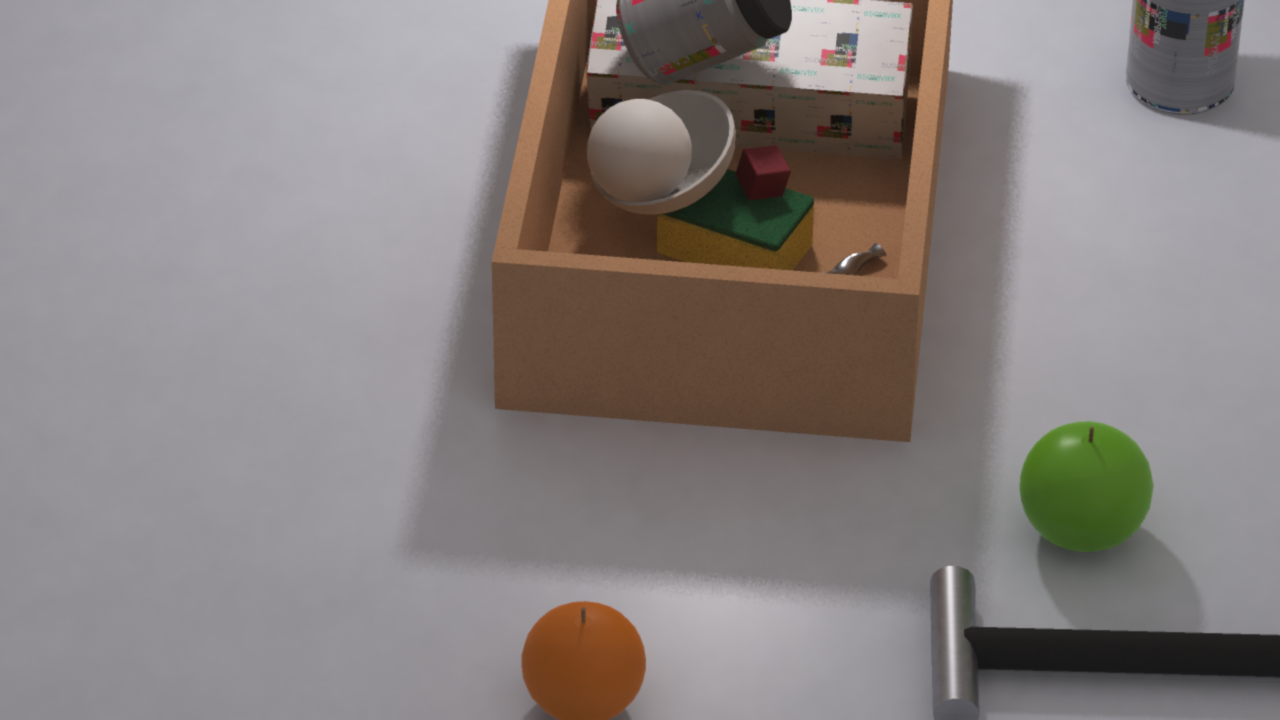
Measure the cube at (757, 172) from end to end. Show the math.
True span ≈ 3.5 cm
Edges: (736, 175), (789, 169)
Span in pixels = √((789 - 736)² + (175 - 169)²) = 53 px
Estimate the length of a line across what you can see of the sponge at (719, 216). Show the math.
True span ≈ 9.3 cm
Edges: (668, 212), (812, 224)
Span in pixels = √((812 - 668)² + (224 - 212)²) = 144 px
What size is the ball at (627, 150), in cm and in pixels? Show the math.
True span ≈ 6.6 cm
Edges: (587, 150), (691, 150)
Span in pixels = 691 - 587 = 104 px
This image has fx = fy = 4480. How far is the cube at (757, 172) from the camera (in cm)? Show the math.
Distance = focal length · true span / span in pixels = 4480 · 3.5 / 53 = 295.8 cm
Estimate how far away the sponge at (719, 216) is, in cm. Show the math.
Distance = focal length · true span / span in pixels = 4480 · 9.3 / 144 = 289.3 cm
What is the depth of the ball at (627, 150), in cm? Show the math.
Distance = focal length · true span / span in pixels = 4480 · 6.6 / 104 = 284.3 cm
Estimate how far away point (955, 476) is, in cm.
275.2
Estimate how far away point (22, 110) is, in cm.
302.2
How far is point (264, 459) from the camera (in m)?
2.761
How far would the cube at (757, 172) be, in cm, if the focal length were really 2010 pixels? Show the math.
Distance = focal length · true span / span in pixels = 2010 · 3.5 / 53 = 132.7 cm
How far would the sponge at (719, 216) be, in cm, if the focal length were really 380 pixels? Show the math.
Distance = focal length · true span / span in pixels = 380 · 9.3 / 144 = 24.5 cm
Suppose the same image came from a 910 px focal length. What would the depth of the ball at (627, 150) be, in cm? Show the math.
Distance = focal length · true span / span in pixels = 910 · 6.6 / 104 = 57.8 cm
